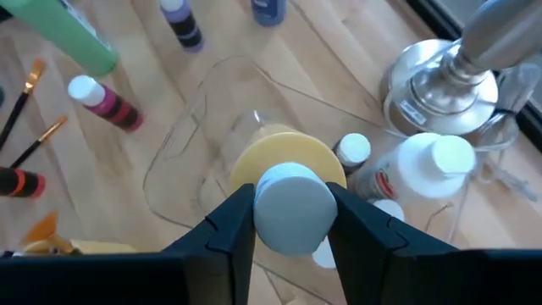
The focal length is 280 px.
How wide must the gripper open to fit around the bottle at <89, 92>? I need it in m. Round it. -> 0.03
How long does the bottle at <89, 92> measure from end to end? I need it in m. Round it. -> 0.10
